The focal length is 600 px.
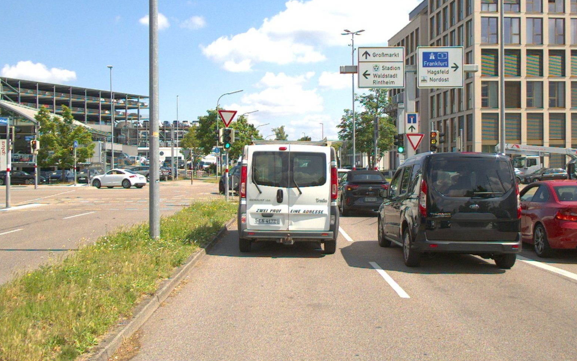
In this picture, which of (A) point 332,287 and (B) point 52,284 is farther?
(A) point 332,287

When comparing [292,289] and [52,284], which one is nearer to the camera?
[52,284]

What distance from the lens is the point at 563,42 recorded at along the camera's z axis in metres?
69.0

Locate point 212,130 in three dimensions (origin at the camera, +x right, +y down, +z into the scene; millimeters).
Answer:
(-8432, -5298, 66674)

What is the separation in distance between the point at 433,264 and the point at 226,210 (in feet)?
34.8

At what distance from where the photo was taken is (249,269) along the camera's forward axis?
369 inches

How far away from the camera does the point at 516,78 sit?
6848 centimetres

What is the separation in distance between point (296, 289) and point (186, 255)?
2035 millimetres

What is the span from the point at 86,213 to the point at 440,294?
16.6 metres

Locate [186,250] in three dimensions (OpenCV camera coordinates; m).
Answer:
(-1.74, 1.13, 10.32)

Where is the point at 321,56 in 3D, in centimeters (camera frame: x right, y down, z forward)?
(148, -523, 2638)

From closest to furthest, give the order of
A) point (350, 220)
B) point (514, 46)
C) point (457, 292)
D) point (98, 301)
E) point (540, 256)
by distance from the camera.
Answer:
point (98, 301)
point (457, 292)
point (540, 256)
point (350, 220)
point (514, 46)

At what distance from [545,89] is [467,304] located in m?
68.6

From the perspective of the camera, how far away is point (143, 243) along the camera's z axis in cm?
1034

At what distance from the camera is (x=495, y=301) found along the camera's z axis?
7.14m

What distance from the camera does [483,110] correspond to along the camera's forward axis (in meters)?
68.3

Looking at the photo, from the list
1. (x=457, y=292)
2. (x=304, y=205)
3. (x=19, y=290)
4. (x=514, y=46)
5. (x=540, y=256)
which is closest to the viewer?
(x=19, y=290)

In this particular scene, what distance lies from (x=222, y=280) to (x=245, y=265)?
145 centimetres

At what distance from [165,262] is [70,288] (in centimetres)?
185

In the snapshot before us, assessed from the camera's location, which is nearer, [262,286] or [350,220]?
[262,286]

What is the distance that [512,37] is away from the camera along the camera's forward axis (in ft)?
226

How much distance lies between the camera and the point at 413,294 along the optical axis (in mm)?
7540

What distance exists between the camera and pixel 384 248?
40.3ft
